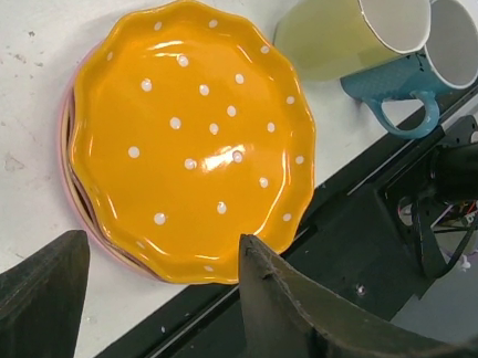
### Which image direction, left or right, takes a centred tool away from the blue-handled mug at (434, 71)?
left

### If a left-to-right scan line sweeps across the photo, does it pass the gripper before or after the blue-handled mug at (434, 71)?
before

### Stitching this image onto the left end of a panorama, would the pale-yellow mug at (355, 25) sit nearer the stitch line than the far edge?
yes

